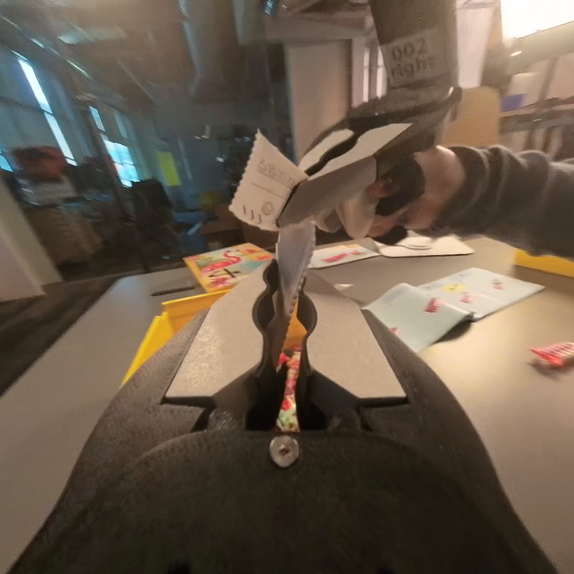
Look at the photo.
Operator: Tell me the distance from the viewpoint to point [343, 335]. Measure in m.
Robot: 0.08 metres
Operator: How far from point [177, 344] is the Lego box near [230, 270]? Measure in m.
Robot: 0.45 metres
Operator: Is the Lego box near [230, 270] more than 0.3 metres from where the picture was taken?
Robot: yes
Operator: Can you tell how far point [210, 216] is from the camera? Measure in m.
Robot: 3.74 metres
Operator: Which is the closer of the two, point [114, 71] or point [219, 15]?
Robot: point [219, 15]
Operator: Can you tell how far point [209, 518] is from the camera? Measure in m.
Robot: 0.04 metres
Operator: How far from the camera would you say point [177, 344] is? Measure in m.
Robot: 0.08 metres
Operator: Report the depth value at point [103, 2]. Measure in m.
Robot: 2.58 metres
